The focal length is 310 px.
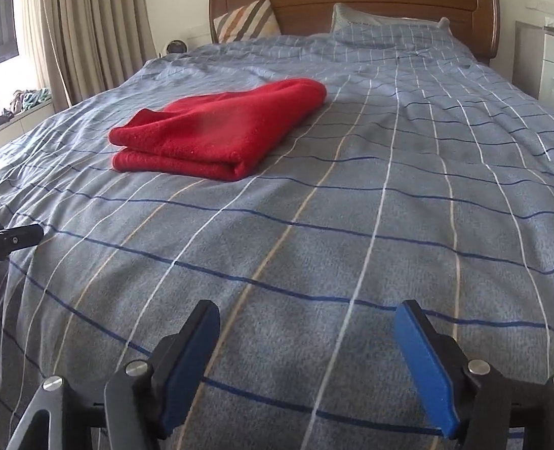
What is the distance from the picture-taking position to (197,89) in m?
0.677

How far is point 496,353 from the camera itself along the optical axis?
0.098 metres

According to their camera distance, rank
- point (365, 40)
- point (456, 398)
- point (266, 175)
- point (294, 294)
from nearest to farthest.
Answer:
point (456, 398) → point (294, 294) → point (266, 175) → point (365, 40)

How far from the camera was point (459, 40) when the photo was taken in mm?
1268

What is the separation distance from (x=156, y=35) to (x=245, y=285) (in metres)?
2.690

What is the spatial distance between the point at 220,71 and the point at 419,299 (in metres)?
1.015

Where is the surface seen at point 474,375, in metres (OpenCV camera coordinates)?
(0.050, 0.040, 0.062)

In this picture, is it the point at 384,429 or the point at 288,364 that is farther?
the point at 288,364

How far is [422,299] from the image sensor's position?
0.126 m

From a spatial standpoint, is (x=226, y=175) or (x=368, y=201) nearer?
(x=368, y=201)

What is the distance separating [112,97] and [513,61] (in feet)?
6.837

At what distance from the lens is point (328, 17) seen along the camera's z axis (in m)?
1.481

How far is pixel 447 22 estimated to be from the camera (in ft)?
3.940

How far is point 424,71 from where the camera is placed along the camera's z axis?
0.686 m

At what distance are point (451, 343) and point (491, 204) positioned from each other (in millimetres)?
151

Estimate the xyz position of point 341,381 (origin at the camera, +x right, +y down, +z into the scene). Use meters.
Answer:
(0.023, 0.060, 0.106)

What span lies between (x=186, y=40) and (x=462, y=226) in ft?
8.061

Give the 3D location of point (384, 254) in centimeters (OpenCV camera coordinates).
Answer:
(5.5, 1.5, 15.3)

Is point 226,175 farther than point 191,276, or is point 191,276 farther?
point 226,175

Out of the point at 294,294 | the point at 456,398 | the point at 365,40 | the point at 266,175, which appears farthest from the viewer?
the point at 365,40

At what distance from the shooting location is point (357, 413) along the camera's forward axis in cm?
9.7

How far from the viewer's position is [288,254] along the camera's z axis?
16.0cm

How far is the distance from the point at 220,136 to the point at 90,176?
166 mm
